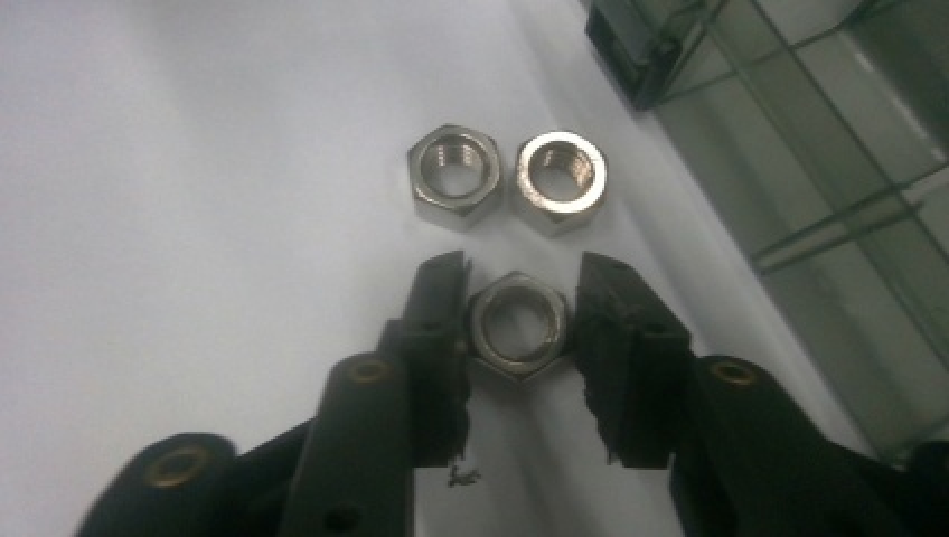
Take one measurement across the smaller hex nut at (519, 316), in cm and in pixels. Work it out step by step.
True size: about 1.9 cm
Opposite edges: (519, 274), (519, 379)
Size in pixels = 379 - 274 = 105 px
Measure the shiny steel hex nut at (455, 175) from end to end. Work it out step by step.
True size: about 2.3 cm
Opposite edges: (455, 126), (455, 229)
Size in pixels = 229 - 126 = 103 px
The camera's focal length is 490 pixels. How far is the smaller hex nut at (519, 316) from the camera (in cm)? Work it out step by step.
Depth = focal length * true size / size in pixels = 490 * 1.9 / 105 = 8.9 cm
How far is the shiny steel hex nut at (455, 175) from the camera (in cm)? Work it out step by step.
Depth = focal length * true size / size in pixels = 490 * 2.3 / 103 = 10.9 cm
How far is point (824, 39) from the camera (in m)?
0.131
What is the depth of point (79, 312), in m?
0.107
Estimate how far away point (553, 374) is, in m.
0.106
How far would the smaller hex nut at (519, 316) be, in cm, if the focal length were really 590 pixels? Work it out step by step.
Depth = focal length * true size / size in pixels = 590 * 1.9 / 105 = 10.7 cm
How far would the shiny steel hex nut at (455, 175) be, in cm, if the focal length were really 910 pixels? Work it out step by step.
Depth = focal length * true size / size in pixels = 910 * 2.3 / 103 = 20.3 cm
